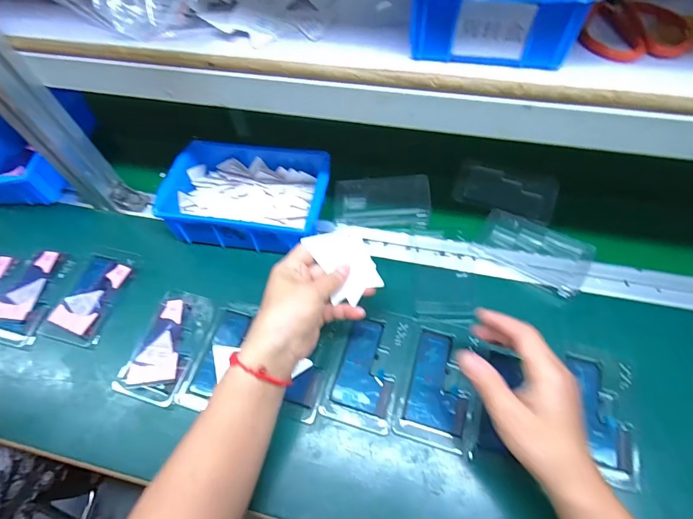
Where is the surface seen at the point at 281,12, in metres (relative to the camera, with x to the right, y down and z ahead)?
(-0.062, -0.234, 0.374)

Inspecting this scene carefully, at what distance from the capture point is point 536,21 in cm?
28.6

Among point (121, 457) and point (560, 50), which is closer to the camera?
point (560, 50)

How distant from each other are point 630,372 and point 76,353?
2.010 feet

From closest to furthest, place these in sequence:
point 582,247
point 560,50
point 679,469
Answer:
point 560,50 < point 679,469 < point 582,247

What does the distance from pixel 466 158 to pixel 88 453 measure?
60.3cm

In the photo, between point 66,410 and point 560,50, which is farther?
point 66,410

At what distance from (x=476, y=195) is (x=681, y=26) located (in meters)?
0.257

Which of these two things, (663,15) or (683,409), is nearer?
(663,15)

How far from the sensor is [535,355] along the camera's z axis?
12.27 inches

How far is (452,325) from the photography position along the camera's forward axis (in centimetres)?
44.1

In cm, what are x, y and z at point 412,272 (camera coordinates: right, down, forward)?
(8.0, 1.6, 47.9)

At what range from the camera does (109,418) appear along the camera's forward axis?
1.378 feet

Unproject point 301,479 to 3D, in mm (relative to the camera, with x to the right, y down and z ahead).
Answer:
(-44, 216, 386)

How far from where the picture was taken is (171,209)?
496 mm

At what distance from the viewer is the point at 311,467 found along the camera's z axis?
15.39 inches

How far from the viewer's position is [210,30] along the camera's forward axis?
1.163 ft

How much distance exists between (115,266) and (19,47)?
25.1 cm

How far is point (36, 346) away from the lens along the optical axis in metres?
0.470

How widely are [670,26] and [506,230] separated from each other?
243mm

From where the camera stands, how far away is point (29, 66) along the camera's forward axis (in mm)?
410

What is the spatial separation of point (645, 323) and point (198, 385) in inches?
19.29

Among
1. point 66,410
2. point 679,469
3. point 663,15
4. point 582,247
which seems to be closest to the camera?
point 663,15
